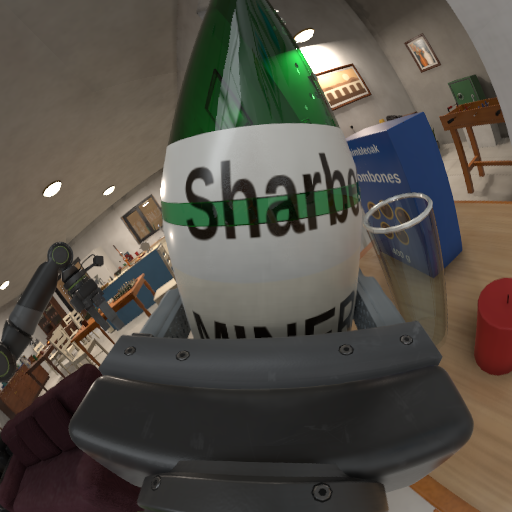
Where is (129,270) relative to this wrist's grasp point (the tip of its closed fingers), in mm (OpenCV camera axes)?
(-2499, 272, 4151)

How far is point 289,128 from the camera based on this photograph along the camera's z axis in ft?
0.215

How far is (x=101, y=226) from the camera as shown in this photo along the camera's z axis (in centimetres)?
618.7

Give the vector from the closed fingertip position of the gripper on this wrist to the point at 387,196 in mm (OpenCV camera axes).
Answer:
(202, -109, 179)

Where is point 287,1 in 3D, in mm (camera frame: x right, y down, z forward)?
(491, -3965, 2240)

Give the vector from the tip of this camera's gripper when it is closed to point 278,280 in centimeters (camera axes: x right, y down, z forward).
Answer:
(-0.3, -0.6, -8.7)

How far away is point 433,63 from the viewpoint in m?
2.221

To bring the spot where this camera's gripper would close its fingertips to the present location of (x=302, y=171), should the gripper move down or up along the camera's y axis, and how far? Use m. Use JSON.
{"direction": "up", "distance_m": 0.038}

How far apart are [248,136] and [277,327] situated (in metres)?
0.064

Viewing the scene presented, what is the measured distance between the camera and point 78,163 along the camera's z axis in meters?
2.522

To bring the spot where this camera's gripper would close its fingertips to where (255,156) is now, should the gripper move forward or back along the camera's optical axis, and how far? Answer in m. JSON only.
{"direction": "back", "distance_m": 0.098}

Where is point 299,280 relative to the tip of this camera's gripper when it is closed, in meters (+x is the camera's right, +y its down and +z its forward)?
(0.004, -0.006, -0.086)

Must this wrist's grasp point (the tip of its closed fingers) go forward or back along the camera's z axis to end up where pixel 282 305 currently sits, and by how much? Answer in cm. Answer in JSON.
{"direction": "back", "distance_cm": 8.3}

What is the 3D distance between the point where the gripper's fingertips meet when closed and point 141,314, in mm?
5067

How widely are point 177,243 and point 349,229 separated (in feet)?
0.202

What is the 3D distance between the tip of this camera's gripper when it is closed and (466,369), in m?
0.260

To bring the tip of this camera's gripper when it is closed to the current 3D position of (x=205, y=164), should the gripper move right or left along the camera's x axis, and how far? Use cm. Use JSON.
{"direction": "left", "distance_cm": 2.5}

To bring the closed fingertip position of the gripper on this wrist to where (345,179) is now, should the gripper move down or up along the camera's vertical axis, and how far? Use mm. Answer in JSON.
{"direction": "up", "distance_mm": 39}

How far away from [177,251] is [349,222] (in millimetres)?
63

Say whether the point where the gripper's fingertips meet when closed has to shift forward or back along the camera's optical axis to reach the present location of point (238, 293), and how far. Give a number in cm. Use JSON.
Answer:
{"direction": "back", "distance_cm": 8.4}
